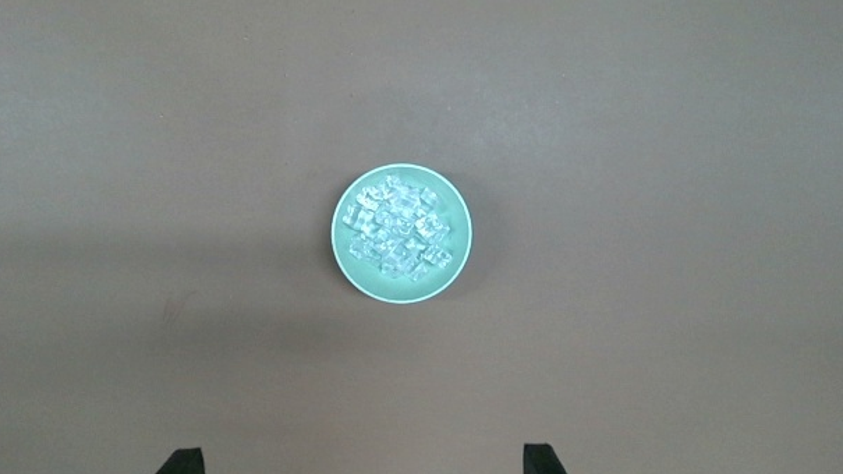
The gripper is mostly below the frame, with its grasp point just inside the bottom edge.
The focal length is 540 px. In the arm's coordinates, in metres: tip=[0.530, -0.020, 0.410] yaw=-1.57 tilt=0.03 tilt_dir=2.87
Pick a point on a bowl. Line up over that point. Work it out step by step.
Bowl: pixel (392, 290)
Going straight down, the gripper lands at: (388, 263)
Error right in the image ≈ 0.003 m
Error up in the image ≈ -0.026 m
Image right, in the arm's axes = (cos(yaw), sin(yaw)) = (cos(-1.57), sin(-1.57)) = (0.001, -1.000)
Image up, in the arm's axes = (-sin(yaw), cos(yaw)) = (1.000, 0.001)
Move = error right * image right + error up * image up = 0.003 * (0.001, -1.000) + (-0.026) * (1.000, 0.001) = (-0.026, -0.003) m
Goal = tip + move = (0.530, -0.020) + (-0.026, -0.003) = (0.504, -0.023) m
Length of the move = sqrt((-0.026)^2 + (-0.003)^2) = 0.026 m
Lined up before the move (within 0.02 m)? 0.026 >= 0.02, so no
